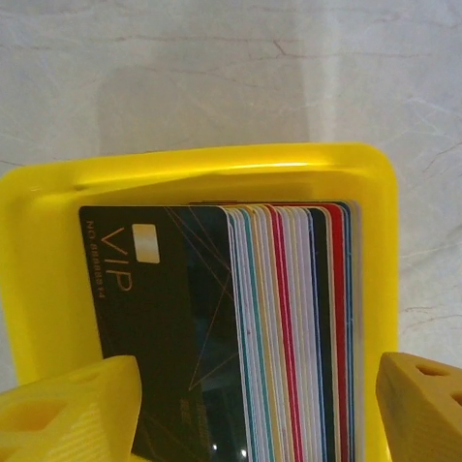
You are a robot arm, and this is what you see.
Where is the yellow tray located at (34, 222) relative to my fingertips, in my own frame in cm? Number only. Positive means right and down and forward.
[-6.9, -2.4, 3.8]

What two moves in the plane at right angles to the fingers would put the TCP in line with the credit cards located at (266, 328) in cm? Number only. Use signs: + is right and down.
[0.2, -1.0]

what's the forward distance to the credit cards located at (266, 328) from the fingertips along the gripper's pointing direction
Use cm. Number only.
0.5

